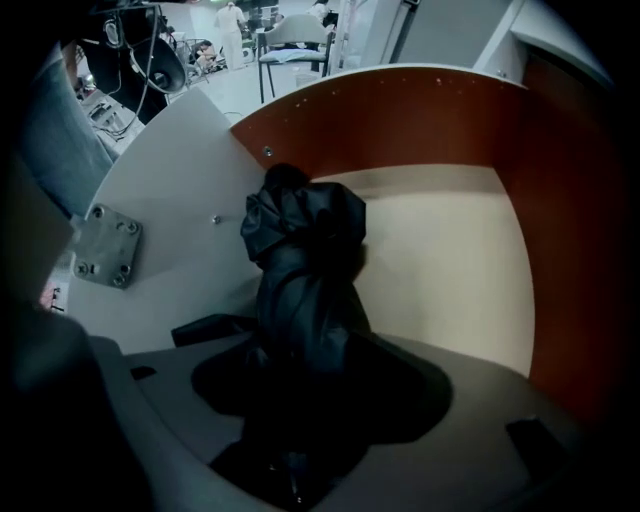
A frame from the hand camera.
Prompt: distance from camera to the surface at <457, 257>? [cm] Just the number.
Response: 9.6

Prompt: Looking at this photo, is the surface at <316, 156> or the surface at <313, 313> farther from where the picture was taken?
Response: surface at <316, 156>

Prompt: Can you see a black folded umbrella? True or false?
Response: true

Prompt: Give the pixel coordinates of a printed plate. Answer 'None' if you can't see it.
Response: None

